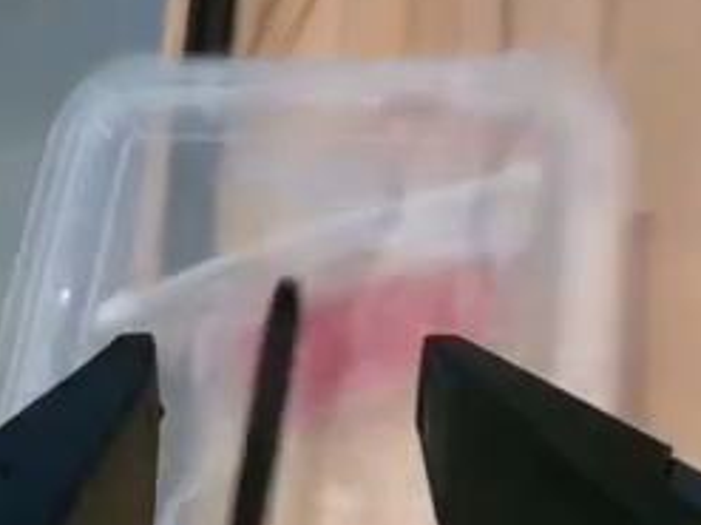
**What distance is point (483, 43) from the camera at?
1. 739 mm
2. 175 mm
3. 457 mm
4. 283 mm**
3

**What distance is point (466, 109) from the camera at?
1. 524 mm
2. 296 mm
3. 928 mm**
2

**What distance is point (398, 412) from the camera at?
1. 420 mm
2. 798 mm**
1

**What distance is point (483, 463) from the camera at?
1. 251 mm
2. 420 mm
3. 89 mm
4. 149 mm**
3

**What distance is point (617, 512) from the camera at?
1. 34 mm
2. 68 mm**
2

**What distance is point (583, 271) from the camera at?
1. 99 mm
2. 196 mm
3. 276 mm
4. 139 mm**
3

